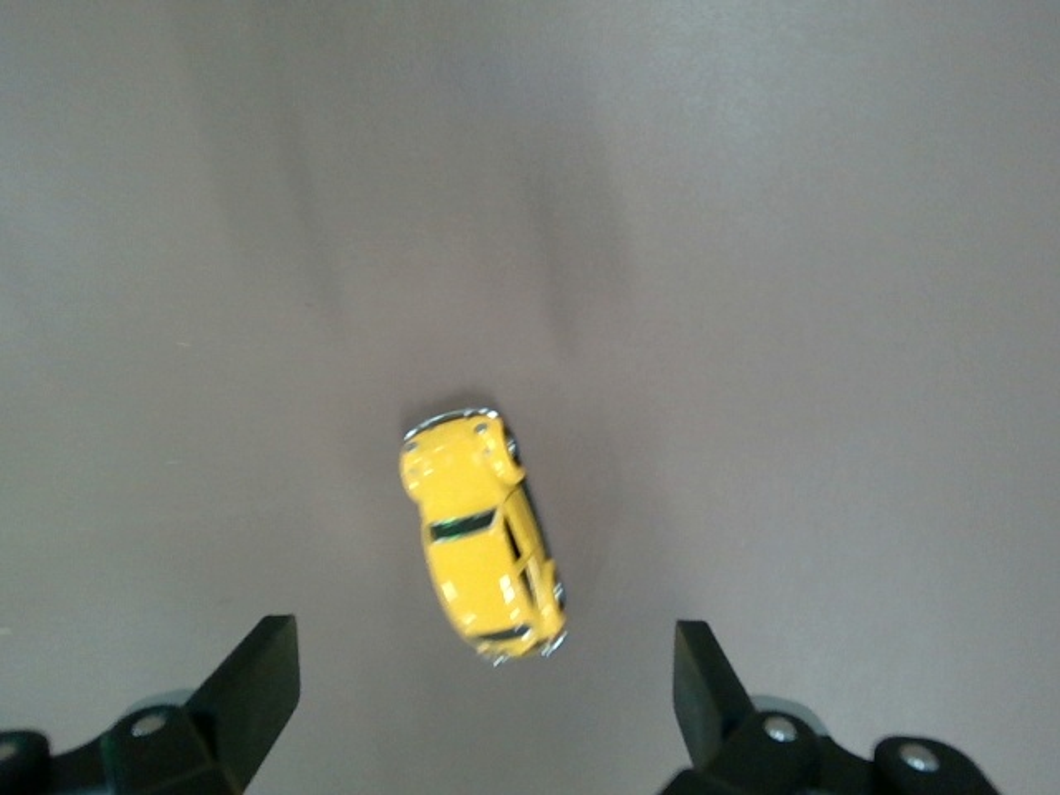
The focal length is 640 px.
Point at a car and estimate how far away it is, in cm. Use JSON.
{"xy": [481, 535], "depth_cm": 24.9}
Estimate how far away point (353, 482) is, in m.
0.289
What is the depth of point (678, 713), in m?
0.143
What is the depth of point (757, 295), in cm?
24.8
